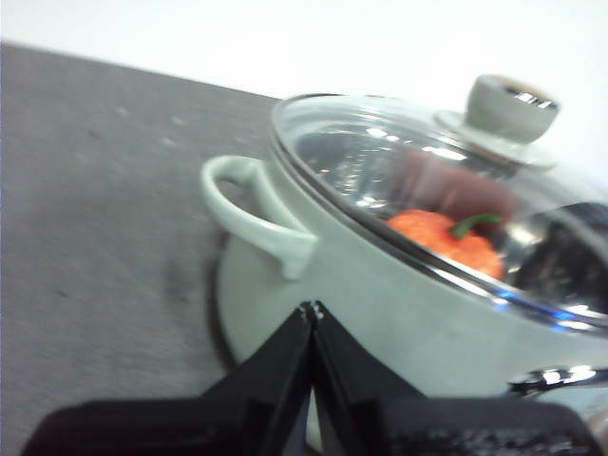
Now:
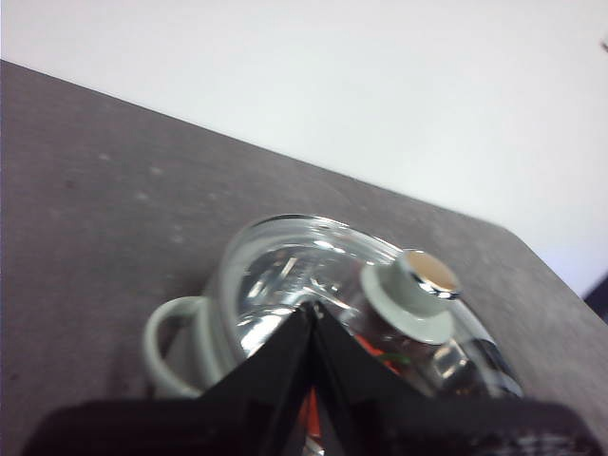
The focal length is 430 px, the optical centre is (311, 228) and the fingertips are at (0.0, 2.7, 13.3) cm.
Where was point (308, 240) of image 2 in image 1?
[356, 128]
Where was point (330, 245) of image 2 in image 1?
[382, 133]
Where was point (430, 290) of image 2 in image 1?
[528, 100]
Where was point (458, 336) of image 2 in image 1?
[553, 196]
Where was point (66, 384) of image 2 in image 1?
[120, 299]
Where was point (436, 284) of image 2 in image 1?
[533, 96]
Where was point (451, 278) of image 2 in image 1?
[548, 94]
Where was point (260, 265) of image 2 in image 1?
[310, 151]
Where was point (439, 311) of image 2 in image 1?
[538, 131]
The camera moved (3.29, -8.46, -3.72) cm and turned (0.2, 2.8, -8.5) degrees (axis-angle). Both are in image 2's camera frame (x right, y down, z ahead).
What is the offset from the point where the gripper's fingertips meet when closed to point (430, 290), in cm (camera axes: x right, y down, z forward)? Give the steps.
Match in image 1: (528, 100)
Lens distortion: small
Without the rotation = (528, 100) rotated by (-0.2, -2.8, 8.5) degrees = (518, 136)
Shift in y = 136 - 290 = -154 px
Pixels from centre = 136 - 228 = -92 px
Depth = (focal length · move down - pixels from centre · move ahead) / shift = (430 · (-8.46) - (-92) · (-3.72)) / (-154) = (-3637.8 - 342.24) / (-154) = -3980.04 / (-154) = 25.8 cm
Right of the camera = (x - centre x) · depth / focal length = (430 - 311) · 25.8 / 430 = 7.1 cm
Down from the camera = (y - centre y) · depth / focal length = (290 - 228) · 25.8 / 430 = 3.7 cm
From the fingertips = (right, down, depth) - fingertips = (7.1, 3.7, 25.8) - (0.0, 2.7, 13.3) = (7.1, 1.0, 12.5) cm
Between the fingers? no
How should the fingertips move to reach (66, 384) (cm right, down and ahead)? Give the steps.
Match in image 1: (120, 299)
Lens distortion: small
Without the rotation = (120, 299) rotated by (-0.2, -2.8, 8.5) degrees = (85, 271)
Shift in y = 271 - 384 = -113 px
Pixels from centre = 271 - 228 = 43 px
Depth = (focal length · move down - pixels from centre · move ahead) / shift = (430 · (-8.46) - 43 · (-3.72)) / (-113) = (-3637.8 - (-159.96)) / (-113) = -3477.84 / (-113) = 30.8 cm
Right of the camera ≈ -17.3 cm
Down from the camera ≈ 11.1 cm
From the fingertips = (right, down, depth) - fingertips = (-17.3, 11.1, 30.8) - (0.0, 2.7, 13.3) = (-17.3, 8.4, 17.5) cm
Between the fingers? no
